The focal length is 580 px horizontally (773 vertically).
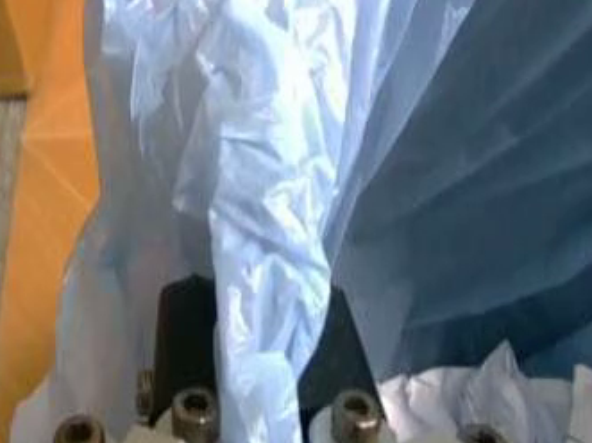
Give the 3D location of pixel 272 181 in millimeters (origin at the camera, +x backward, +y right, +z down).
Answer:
(-102, -4, -5)

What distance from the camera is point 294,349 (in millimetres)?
103

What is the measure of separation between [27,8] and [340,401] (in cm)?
59.1

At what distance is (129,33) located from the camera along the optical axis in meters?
0.12

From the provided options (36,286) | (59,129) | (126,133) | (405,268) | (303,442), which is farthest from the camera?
(59,129)

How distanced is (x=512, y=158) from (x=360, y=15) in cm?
12.1

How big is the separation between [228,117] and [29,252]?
477 millimetres

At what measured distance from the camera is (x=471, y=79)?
0.21m

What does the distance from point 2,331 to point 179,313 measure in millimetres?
432

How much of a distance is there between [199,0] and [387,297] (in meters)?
0.17

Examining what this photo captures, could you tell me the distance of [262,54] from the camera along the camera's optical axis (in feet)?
0.35

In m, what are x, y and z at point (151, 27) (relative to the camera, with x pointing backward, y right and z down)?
(-0.120, -0.030, -0.030)

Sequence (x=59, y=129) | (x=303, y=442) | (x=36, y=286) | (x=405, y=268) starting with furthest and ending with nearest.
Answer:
(x=59, y=129)
(x=36, y=286)
(x=405, y=268)
(x=303, y=442)

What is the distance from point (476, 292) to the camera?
0.871ft

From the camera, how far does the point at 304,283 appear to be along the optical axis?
0.340ft

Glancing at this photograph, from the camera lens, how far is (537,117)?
0.22m

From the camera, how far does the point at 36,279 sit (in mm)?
504

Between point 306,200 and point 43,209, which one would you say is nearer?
point 306,200

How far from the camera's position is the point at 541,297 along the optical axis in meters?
0.26

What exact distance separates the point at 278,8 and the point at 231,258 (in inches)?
1.47

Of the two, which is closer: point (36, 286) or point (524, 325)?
point (524, 325)

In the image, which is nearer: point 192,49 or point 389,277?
point 192,49

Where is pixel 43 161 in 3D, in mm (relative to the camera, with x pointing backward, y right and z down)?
(-569, -257, -47)
